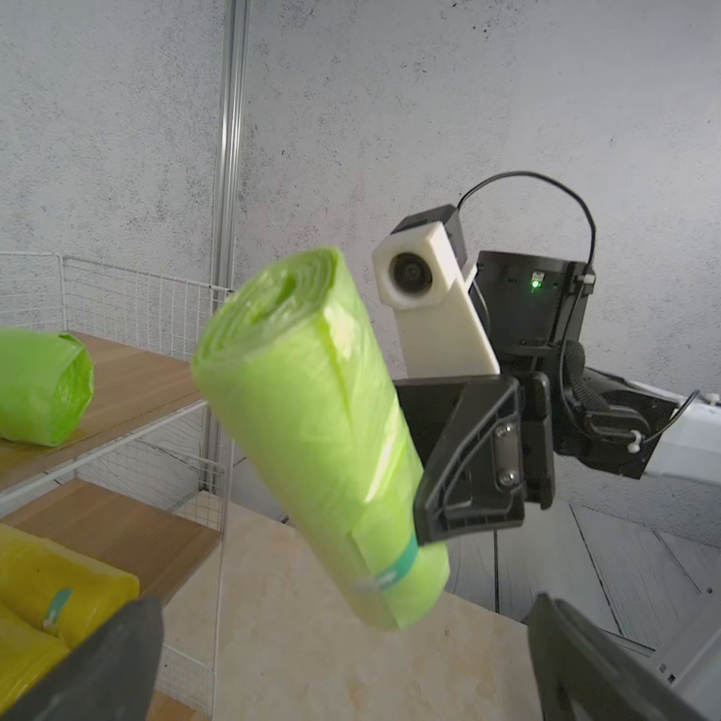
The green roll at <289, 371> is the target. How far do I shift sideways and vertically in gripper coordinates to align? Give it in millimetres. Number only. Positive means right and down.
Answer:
-11, -46
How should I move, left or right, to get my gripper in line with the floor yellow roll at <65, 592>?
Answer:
left
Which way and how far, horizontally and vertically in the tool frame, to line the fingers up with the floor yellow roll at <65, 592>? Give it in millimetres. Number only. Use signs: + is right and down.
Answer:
-180, 151
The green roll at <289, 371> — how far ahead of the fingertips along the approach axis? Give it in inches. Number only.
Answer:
1.0
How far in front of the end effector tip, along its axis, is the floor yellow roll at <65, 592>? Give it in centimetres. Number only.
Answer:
12.0
